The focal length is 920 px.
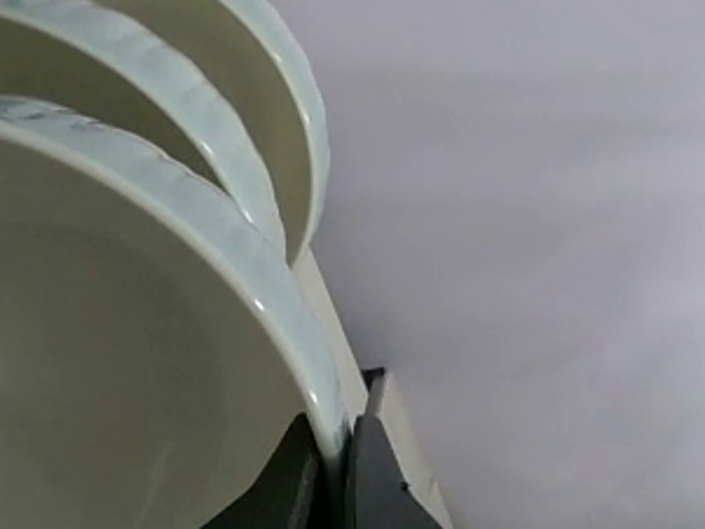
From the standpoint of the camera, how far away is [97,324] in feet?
0.51

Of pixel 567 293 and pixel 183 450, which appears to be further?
pixel 567 293

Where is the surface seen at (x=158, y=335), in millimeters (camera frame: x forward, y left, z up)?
(155, 33, -12)

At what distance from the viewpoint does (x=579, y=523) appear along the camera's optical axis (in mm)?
886

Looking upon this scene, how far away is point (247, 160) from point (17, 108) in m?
0.06

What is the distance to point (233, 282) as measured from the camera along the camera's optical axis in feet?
0.41

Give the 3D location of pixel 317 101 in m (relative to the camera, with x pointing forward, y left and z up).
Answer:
(0.240, 0.009, 0.042)

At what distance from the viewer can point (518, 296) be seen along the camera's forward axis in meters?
0.78

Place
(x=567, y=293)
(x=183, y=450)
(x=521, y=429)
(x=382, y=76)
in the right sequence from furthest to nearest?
(x=521, y=429) > (x=567, y=293) > (x=382, y=76) > (x=183, y=450)

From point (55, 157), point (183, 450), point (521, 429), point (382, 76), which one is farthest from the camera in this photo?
point (521, 429)

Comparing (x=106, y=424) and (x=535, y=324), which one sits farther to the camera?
(x=535, y=324)

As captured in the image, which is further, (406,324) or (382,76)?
(406,324)

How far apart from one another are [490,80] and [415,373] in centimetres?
27.3

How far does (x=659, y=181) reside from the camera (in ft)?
2.34

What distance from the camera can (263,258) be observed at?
13.3 cm

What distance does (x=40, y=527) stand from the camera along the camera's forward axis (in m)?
0.17

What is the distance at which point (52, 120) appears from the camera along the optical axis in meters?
0.13

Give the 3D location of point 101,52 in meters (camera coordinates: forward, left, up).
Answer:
(0.162, 0.043, 0.036)

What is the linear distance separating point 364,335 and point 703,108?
336 mm

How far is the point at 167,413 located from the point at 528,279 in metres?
0.63

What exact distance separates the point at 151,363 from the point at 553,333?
665 mm

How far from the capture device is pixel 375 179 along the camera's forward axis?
74.2cm

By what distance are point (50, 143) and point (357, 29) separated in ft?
1.94
